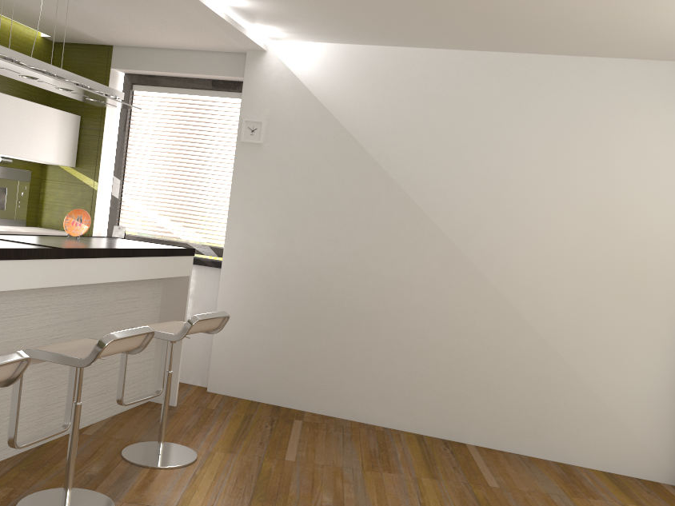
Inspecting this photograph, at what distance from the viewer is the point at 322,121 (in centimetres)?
528

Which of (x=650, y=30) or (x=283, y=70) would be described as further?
(x=283, y=70)

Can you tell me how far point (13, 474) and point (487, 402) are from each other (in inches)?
120

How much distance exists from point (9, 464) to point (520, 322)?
3.28 meters

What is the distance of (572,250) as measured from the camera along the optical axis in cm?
483

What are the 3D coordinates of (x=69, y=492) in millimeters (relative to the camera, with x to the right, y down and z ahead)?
(-1208, 1076, 3170)

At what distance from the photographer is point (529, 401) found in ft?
16.1

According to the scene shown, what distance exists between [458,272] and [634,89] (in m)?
1.68

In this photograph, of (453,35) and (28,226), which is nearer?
(453,35)

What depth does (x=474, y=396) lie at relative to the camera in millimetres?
5004

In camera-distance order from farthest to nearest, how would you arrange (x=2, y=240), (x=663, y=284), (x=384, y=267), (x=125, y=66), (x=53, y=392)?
(x=125, y=66)
(x=384, y=267)
(x=663, y=284)
(x=53, y=392)
(x=2, y=240)

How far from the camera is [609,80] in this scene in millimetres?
4764

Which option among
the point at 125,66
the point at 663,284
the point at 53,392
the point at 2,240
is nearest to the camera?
the point at 2,240

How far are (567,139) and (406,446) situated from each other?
2.34 m

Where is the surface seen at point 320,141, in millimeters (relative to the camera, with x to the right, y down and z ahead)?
(-129, -829, 5289)

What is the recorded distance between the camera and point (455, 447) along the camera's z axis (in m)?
4.90

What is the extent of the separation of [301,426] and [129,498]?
172 centimetres

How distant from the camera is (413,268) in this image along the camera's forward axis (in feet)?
16.8

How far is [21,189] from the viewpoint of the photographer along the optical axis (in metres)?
5.81

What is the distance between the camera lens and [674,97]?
466 centimetres

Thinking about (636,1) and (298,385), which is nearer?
(636,1)

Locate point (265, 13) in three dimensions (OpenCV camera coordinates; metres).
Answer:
(-0.47, -1.59, 4.69)

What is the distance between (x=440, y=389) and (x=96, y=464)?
95.1 inches
